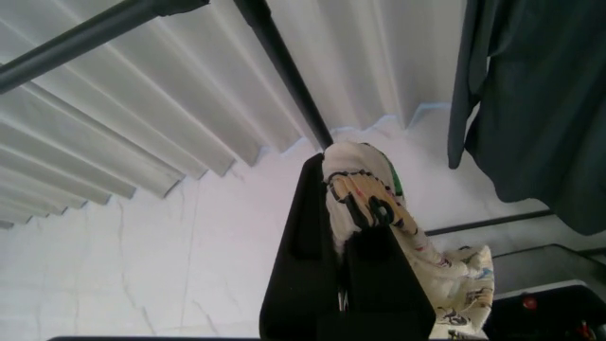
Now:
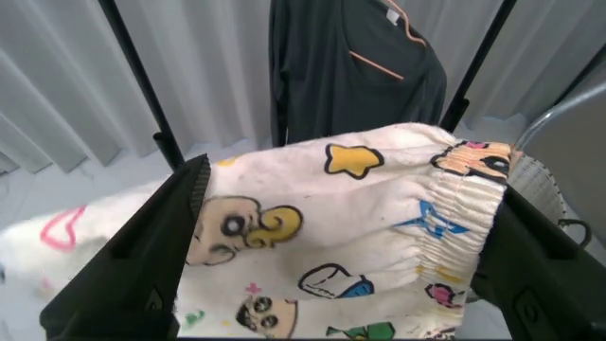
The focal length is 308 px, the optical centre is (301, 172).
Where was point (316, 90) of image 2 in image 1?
[566, 79]
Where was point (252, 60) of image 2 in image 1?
[398, 24]
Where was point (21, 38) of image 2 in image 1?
[166, 68]
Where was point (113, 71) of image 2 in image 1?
[245, 76]
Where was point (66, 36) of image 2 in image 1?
[200, 54]
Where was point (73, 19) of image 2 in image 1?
[203, 35]
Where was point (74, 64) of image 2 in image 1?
[211, 79]
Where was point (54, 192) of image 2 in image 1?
[216, 197]
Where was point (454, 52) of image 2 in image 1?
out of view
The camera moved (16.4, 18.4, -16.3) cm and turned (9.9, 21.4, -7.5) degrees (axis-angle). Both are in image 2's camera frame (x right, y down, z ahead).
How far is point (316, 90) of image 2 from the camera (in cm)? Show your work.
In image 1: (566, 79)
Lens distortion: small
Corrected for the turn = (566, 79) rotated by (-9.9, -21.4, 7.5) degrees = (410, 168)
Disparity in x = 410 - 316 = 94 px
Pixels from centre = 410 - 301 = 109 px
Depth = (focal length · move right - pixels from centre · move ahead) / disparity = (308 · 16.4 - 109 · (-16.3)) / 94 = (5051.2 - (-1776.7)) / 94 = 6827.9 / 94 = 72.6 cm
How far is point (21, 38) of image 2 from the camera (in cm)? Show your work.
In image 1: (166, 68)
Lens distortion: small
Corrected for the turn = (166, 68) rotated by (-9.9, -21.4, 7.5) degrees = (24, 77)
Disparity in y = 77 - 38 = 39 px
Pixels from centre = 77 - 172 = -95 px
Depth = (focal length · move down - pixels from centre · move ahead) / disparity = (308 · 18.4 - (-95) · (-16.3)) / 39 = (5667.2 - 1548.5) / 39 = 4118.7 / 39 = 105.6 cm
